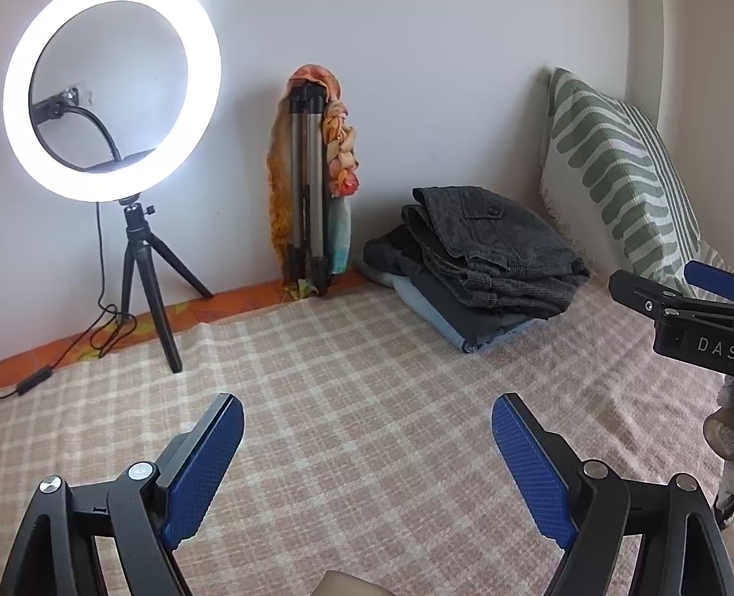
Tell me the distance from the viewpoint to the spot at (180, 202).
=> The spot at (180, 202) appears at a camera distance of 43.9cm.
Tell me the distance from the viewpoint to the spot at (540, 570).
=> The spot at (540, 570) appears at a camera distance of 19.8cm.
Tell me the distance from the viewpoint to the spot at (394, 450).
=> The spot at (394, 450) appears at a camera distance of 30.9cm.
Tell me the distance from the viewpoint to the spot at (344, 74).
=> The spot at (344, 74) appears at a camera distance of 45.1cm.
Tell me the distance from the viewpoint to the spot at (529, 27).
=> The spot at (529, 27) appears at a camera distance of 53.8cm.
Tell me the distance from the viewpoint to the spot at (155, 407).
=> The spot at (155, 407) appears at a camera distance of 32.8cm.
